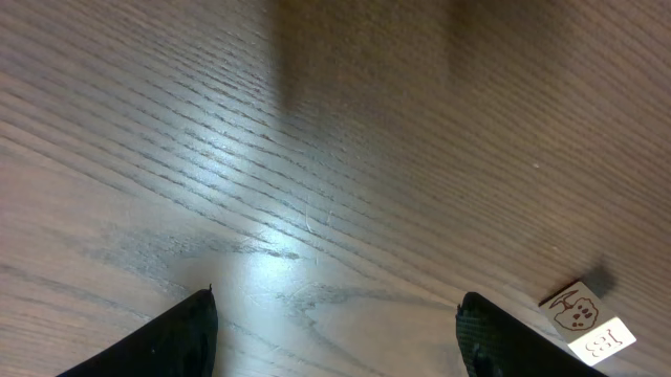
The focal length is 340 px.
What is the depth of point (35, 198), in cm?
16.0
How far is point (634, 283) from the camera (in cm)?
21.5
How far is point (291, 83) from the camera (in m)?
0.15
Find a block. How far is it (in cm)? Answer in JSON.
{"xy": [590, 328], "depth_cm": 18.8}
